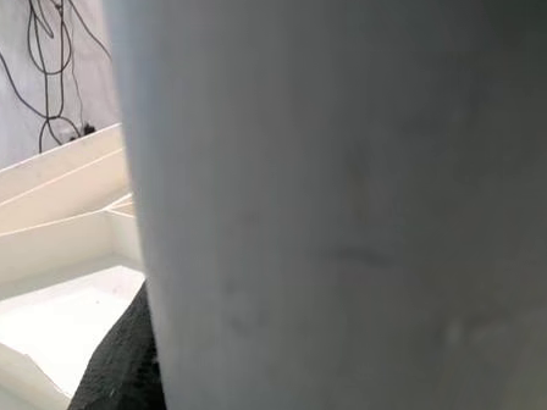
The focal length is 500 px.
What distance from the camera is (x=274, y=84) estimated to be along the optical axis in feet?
0.14

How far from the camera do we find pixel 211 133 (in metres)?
0.05

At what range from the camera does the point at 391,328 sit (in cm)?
5.0

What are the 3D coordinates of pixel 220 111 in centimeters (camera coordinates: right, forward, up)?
(-0.5, 4.5, 0.9)

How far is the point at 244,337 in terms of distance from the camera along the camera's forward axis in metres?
0.06

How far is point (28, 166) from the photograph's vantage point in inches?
13.33

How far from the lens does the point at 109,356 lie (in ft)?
0.22

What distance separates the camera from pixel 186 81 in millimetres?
45

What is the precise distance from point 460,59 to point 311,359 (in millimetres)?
34

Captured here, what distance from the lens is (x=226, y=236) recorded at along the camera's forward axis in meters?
0.05

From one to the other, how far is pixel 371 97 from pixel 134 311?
53 mm

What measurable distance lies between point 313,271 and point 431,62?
0.074 ft

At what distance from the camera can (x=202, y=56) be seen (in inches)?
1.71

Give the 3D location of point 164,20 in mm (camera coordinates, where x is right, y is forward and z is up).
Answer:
(-10, 44, 17)

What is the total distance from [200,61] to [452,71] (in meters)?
0.02

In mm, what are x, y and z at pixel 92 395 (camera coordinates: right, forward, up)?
(-24, 64, -25)

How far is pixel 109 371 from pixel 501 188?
53 millimetres
